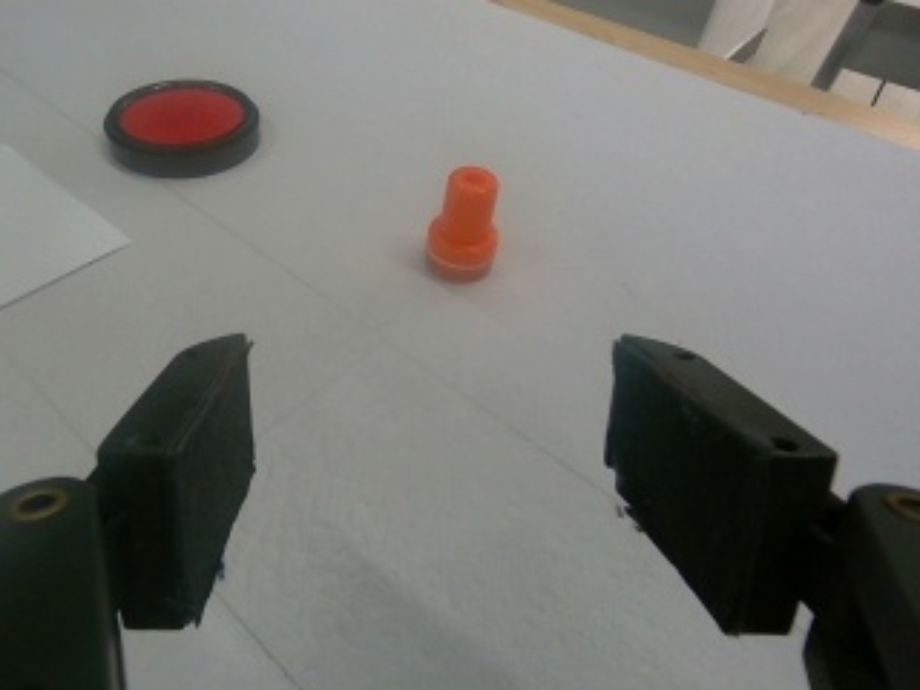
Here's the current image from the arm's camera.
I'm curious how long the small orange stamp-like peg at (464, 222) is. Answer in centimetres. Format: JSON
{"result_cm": 4.0}
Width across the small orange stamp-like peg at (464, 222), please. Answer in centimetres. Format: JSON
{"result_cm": 2.3}
